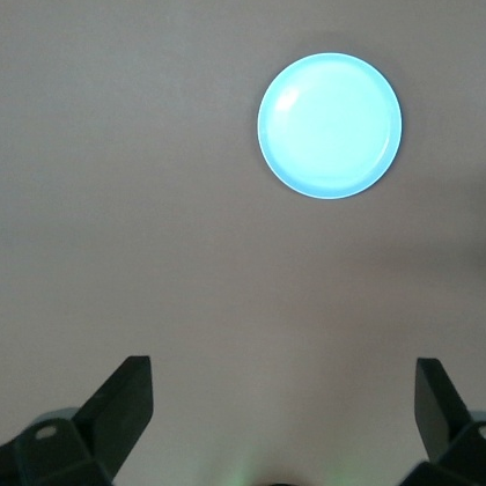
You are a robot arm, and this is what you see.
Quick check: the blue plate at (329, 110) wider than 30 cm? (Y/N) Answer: N.
